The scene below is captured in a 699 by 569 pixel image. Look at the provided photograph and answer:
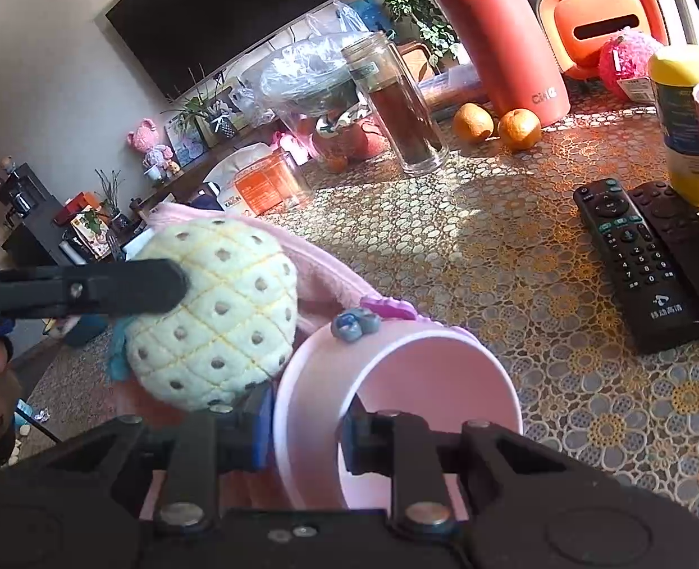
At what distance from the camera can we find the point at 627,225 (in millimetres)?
239

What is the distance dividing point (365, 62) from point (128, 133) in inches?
90.70

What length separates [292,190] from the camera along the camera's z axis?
61.7cm

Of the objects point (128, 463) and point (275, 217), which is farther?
point (275, 217)

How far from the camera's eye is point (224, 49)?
1.79 m

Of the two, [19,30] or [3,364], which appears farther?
[19,30]

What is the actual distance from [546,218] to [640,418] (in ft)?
0.64

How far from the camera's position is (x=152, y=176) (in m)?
2.16

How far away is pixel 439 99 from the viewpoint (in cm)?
60.3

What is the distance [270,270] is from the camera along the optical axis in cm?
14.6

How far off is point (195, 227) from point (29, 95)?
9.843 ft

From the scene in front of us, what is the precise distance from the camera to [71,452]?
6.7 centimetres

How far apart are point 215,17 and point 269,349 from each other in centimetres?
211.9

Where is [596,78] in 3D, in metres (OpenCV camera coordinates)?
(0.331, -0.268, 0.431)

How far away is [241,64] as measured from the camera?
1.90 metres

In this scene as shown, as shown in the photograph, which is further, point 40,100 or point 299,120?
point 40,100

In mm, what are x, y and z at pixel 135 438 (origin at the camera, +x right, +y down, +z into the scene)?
(-45, 33, 77)

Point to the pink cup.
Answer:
(427, 378)
